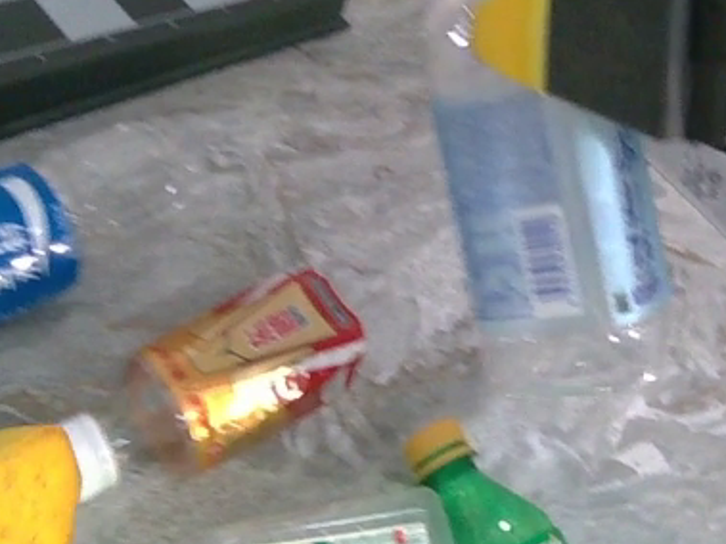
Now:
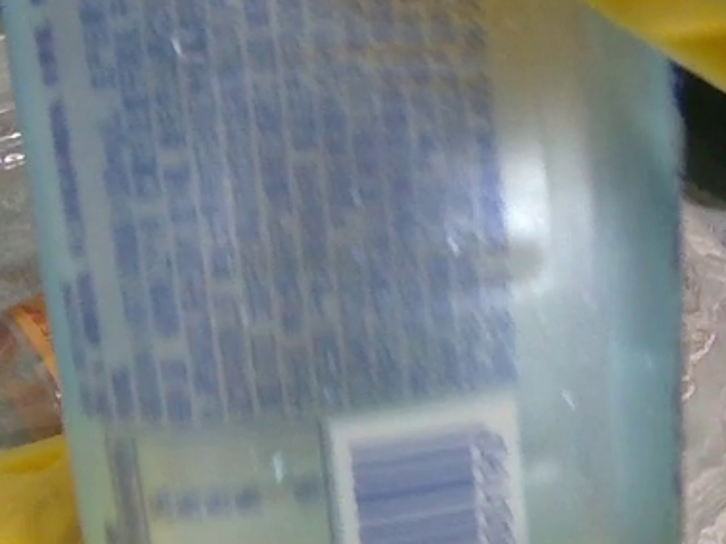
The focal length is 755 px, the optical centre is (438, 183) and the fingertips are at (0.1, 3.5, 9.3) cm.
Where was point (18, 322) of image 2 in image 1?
[146, 359]
